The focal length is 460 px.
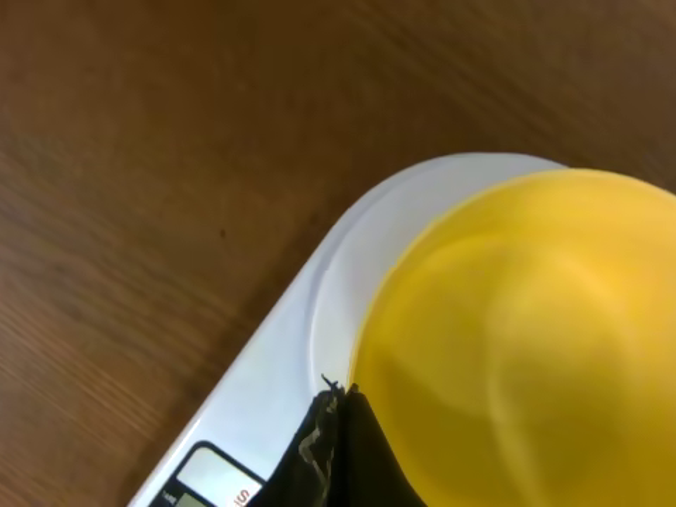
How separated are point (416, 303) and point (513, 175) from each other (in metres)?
0.062

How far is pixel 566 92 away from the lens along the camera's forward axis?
0.694 feet

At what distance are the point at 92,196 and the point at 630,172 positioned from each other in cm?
23.9

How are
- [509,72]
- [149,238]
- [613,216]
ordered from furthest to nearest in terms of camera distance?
[509,72] > [149,238] > [613,216]

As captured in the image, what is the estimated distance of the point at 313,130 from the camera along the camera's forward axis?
0.651ft

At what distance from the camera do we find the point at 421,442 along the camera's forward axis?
14.5 cm

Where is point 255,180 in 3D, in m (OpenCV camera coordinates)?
(-0.035, -0.031, 0.194)

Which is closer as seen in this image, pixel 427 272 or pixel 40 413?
pixel 427 272

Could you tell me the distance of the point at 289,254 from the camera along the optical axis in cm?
19.2

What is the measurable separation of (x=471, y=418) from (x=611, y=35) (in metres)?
0.196

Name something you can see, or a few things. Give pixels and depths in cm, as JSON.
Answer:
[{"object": "scale", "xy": [323, 302], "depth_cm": 15.7}, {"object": "bowl", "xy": [575, 338], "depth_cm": 14.7}]

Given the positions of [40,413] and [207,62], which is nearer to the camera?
[40,413]

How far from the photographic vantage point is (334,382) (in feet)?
0.500

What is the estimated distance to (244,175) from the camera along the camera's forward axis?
0.194 meters

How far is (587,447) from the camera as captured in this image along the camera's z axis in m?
0.144

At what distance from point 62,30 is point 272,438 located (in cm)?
18.6

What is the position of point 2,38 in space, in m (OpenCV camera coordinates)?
(-0.138, -0.088, 0.190)

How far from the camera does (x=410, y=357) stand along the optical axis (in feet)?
0.480
